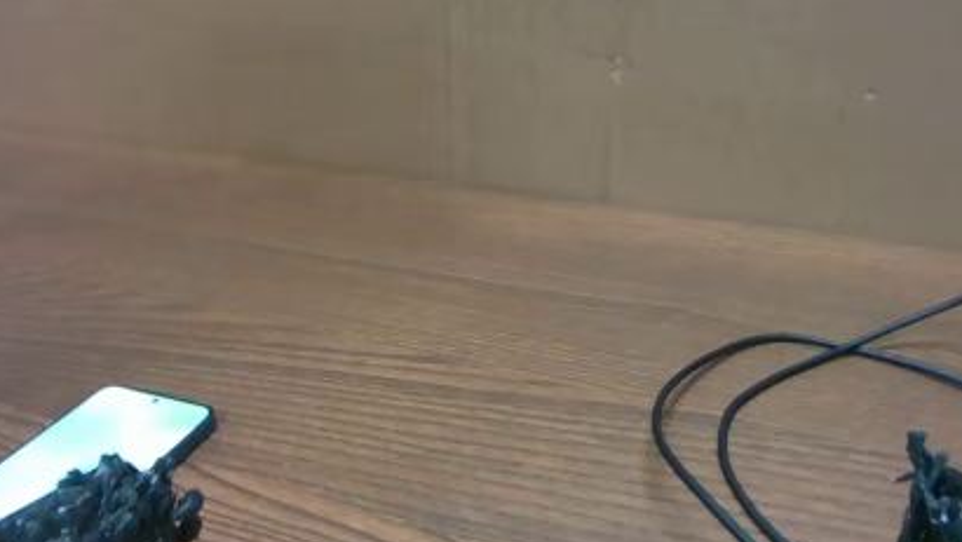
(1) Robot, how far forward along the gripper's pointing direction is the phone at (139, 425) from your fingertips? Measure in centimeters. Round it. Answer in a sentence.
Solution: The approach-axis offset between the TCP and the phone at (139, 425) is 23 cm.
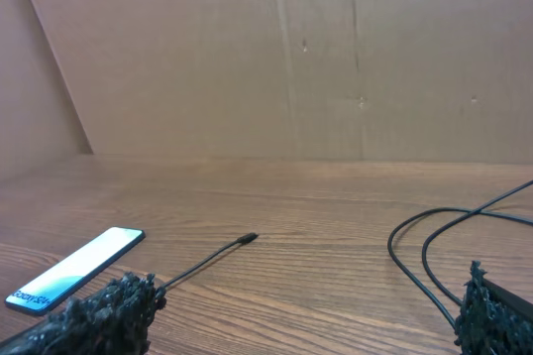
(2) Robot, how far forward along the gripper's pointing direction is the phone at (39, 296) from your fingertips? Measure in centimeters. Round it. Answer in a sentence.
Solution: The approach-axis offset between the TCP and the phone at (39, 296) is 21 cm.
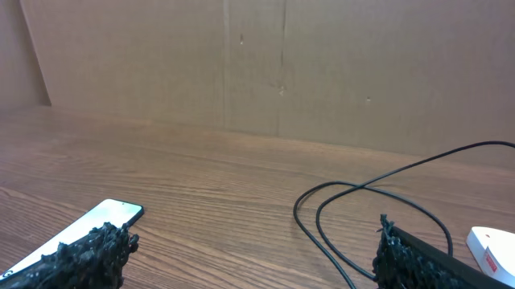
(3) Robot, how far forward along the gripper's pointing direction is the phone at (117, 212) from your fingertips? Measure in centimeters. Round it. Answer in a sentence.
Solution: The approach-axis offset between the TCP and the phone at (117, 212) is 23 cm.
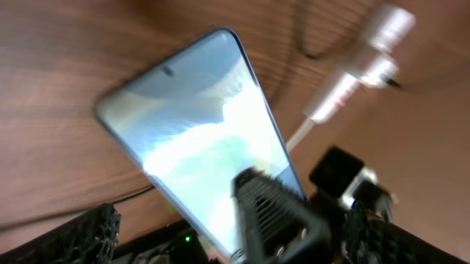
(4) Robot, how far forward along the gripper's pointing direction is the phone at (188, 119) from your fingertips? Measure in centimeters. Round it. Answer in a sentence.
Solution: The approach-axis offset between the TCP and the phone at (188, 119) is 4 cm.
